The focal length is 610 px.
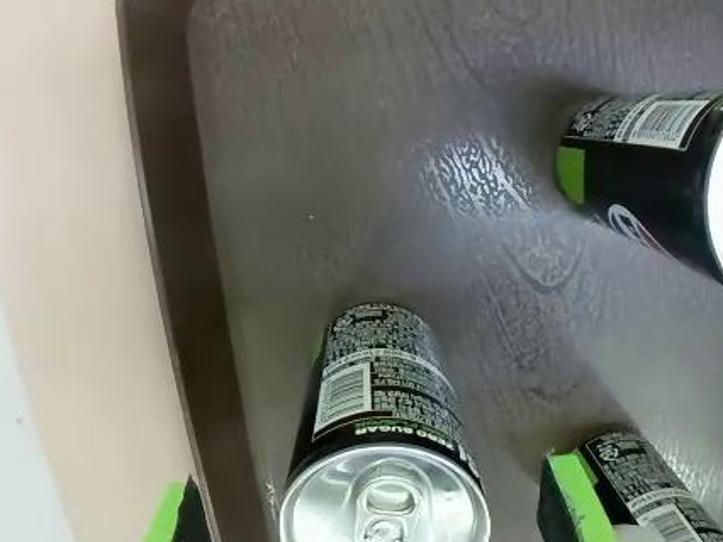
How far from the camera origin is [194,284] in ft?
0.778

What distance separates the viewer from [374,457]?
0.438 feet

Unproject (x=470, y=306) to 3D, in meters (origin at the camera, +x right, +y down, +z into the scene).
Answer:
(0.045, 0.014, 0.249)

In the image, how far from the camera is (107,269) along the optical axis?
245 mm

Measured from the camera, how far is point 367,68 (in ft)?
0.738

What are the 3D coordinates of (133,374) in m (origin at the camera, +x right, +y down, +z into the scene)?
(-0.102, 0.045, 0.257)

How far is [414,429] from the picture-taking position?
0.464ft

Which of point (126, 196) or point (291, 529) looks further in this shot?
point (126, 196)

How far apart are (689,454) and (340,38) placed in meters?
0.253

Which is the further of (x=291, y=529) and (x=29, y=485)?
(x=29, y=485)

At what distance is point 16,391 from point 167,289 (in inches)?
4.40

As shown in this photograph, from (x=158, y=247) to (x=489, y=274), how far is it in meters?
0.130

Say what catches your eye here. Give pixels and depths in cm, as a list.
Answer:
- slim black soda can (384,468): 13.4 cm

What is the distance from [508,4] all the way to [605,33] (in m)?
0.041

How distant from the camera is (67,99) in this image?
227 mm

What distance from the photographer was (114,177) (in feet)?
0.772

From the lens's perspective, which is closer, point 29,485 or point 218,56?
point 218,56

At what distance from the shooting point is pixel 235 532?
0.260m
